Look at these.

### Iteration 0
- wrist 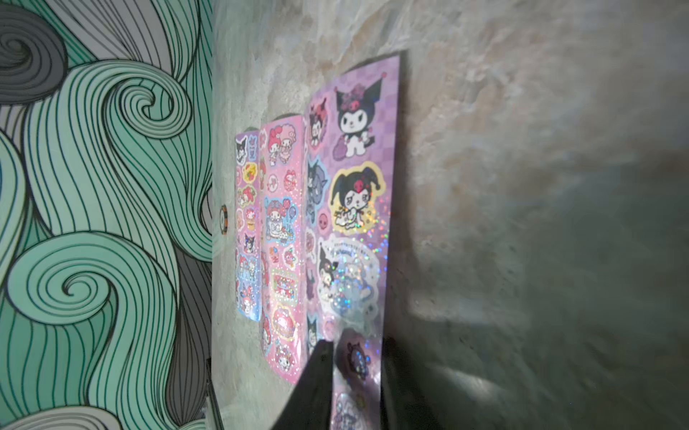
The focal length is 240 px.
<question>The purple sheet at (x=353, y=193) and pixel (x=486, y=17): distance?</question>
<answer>5.8cm.</answer>
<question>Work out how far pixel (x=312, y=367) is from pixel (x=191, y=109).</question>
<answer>52.4cm.</answer>
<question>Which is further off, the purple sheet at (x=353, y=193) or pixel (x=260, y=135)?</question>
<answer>Pixel (x=260, y=135).</answer>

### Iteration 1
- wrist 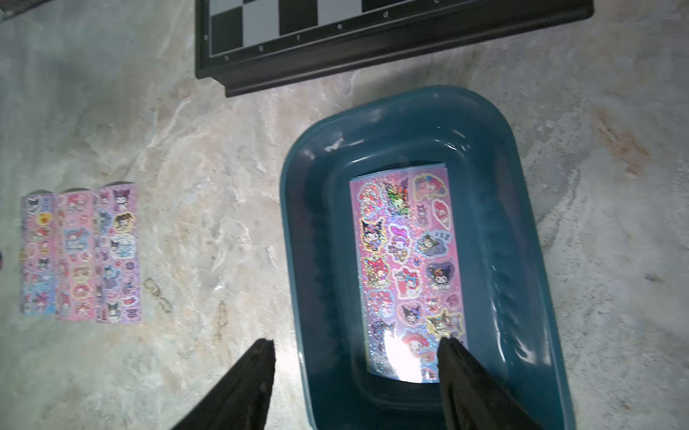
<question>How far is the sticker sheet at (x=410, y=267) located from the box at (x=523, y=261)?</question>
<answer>8.2cm.</answer>
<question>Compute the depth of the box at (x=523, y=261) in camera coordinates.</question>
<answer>16.1cm.</answer>
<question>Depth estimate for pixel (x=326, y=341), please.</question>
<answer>20.2cm.</answer>
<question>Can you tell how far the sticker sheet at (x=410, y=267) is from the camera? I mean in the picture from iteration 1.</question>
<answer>21.2cm.</answer>
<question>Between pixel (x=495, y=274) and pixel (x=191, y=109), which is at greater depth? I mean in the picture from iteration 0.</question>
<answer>Pixel (x=191, y=109).</answer>

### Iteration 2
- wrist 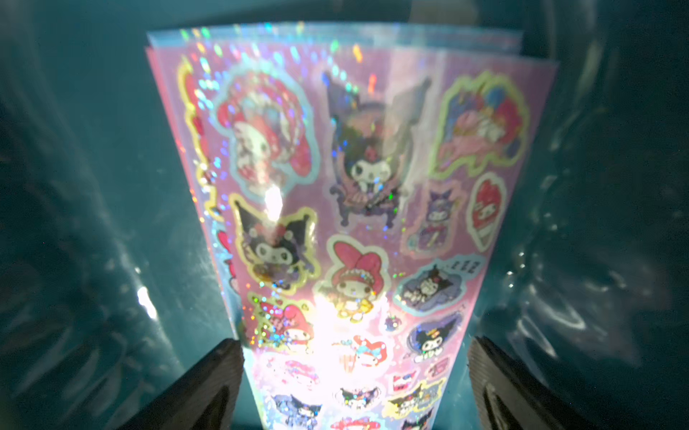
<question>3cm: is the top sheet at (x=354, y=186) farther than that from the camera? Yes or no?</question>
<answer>Yes.</answer>
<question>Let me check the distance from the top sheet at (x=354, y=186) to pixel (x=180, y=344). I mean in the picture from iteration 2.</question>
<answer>9.8cm.</answer>
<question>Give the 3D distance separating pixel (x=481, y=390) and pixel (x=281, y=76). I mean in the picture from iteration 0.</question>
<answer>18.0cm.</answer>

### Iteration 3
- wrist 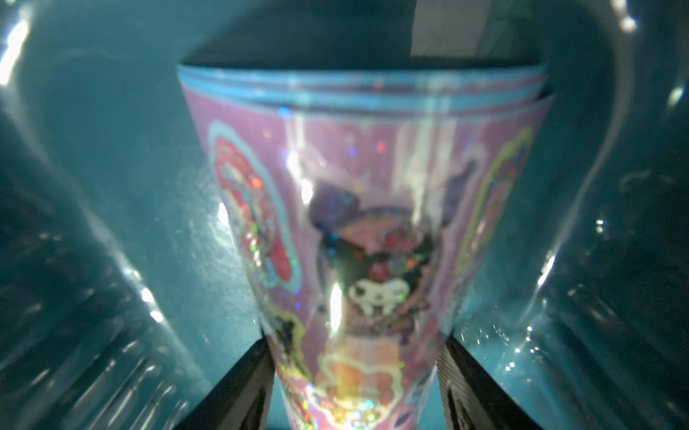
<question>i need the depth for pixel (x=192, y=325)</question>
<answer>9.3cm.</answer>
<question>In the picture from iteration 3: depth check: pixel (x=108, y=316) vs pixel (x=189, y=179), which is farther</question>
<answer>Pixel (x=108, y=316).</answer>

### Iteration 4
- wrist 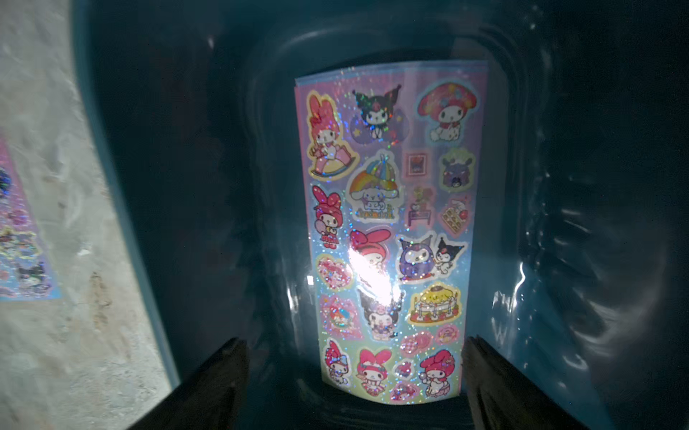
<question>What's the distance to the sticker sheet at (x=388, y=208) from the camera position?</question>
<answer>11.5cm.</answer>
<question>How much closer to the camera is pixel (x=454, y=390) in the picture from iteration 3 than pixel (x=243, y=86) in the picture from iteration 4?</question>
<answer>3.3cm.</answer>
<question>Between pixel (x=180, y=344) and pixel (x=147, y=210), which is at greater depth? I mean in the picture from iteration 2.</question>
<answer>Pixel (x=180, y=344).</answer>
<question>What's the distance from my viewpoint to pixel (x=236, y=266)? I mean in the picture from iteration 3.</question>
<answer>7.7cm.</answer>
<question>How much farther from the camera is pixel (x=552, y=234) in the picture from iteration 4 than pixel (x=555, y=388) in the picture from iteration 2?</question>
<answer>3.1cm.</answer>
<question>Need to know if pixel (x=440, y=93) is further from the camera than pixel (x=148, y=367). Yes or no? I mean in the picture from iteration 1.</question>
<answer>No.</answer>
